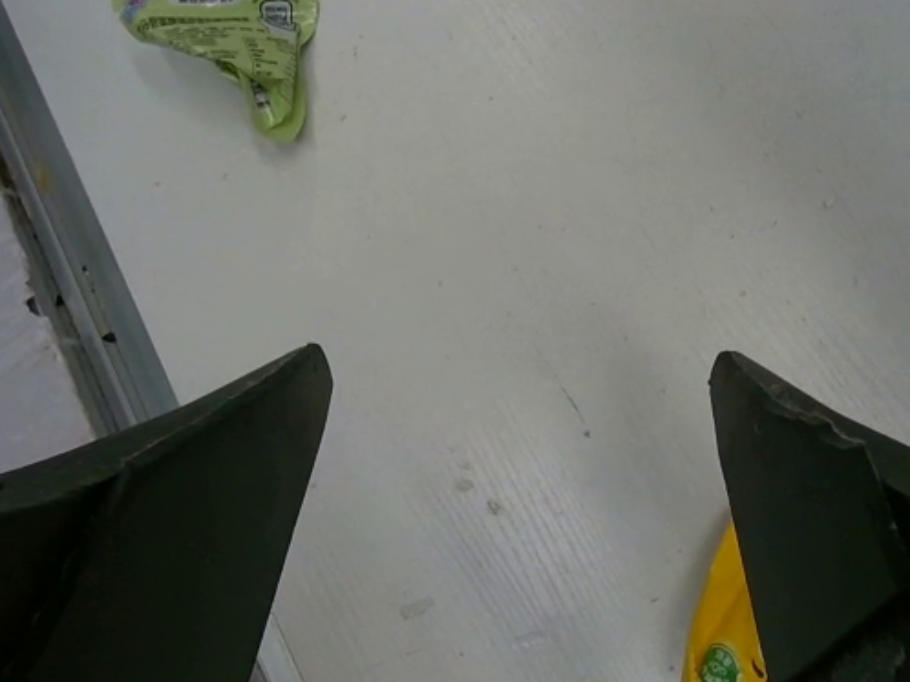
Still short of the green packet after the jaws advance 10 centimetres straight ahead? True or false?
true
from the fingertips, is the yellow candy pack under 40 centimetres away
True or false?
true
Which way to the green packet from the tool tip, left or right?
left
